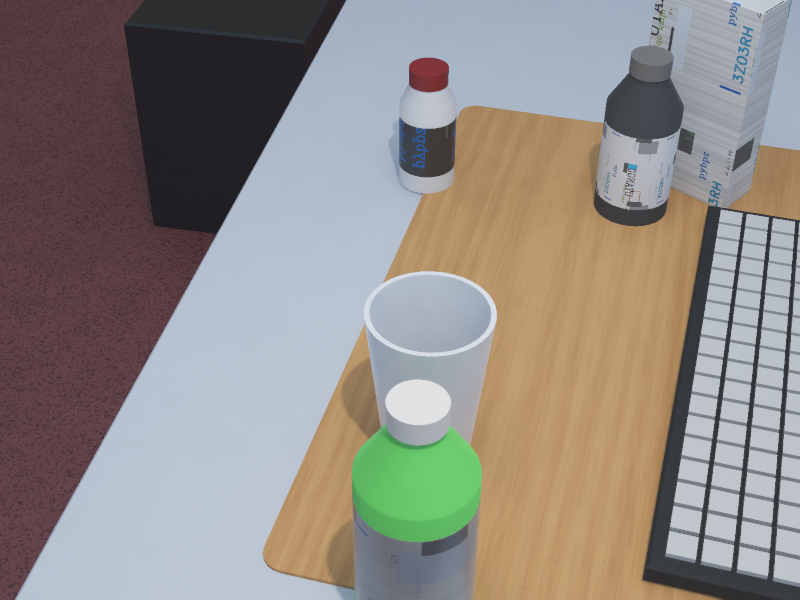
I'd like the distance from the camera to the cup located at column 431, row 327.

72 centimetres.

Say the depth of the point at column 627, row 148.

That's 89 centimetres.

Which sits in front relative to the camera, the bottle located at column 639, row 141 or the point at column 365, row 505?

I'd say the point at column 365, row 505.

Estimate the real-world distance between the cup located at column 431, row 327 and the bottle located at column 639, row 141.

Around 26 centimetres, point to point.

